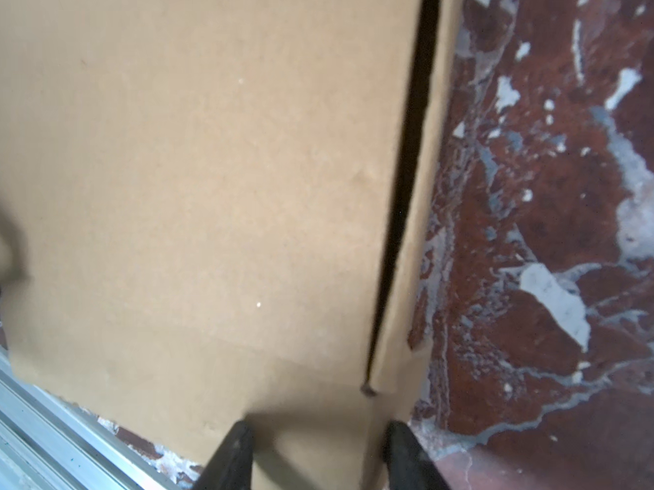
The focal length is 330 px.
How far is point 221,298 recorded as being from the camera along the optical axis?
90 mm

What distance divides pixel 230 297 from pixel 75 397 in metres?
0.087

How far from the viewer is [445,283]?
0.381 ft

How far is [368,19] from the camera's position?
0.229 ft

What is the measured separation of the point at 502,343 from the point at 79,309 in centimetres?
14.3

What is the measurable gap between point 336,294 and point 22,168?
0.381ft

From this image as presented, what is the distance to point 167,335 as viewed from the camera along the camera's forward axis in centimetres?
9.9

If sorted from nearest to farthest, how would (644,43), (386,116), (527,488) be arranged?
(386,116) → (644,43) → (527,488)

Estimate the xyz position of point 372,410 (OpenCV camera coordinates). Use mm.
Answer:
(11, 37, 81)

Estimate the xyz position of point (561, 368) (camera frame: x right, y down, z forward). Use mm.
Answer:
(73, 36, 107)

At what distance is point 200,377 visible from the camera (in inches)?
3.85

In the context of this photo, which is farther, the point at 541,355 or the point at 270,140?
the point at 541,355

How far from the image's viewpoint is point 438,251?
0.380 feet

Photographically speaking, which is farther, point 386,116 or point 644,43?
point 644,43

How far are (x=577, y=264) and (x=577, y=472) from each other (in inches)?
2.45

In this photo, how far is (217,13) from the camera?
0.081 m

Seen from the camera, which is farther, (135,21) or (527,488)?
(527,488)

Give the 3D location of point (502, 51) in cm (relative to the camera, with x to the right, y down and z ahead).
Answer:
(5.3, -5.5, 10.4)

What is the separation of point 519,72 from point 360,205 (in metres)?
0.070

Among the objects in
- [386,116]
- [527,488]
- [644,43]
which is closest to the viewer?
[386,116]

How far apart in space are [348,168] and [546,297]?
78mm

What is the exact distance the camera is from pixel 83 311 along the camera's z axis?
0.365 feet

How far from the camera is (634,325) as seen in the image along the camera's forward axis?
0.100 meters
